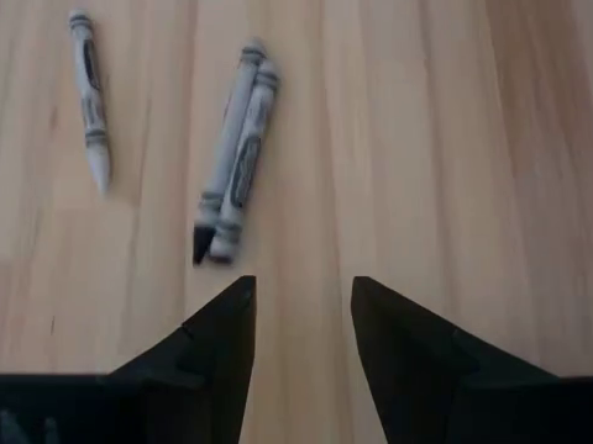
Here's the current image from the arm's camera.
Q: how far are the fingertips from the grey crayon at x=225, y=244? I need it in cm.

about 4.4 cm

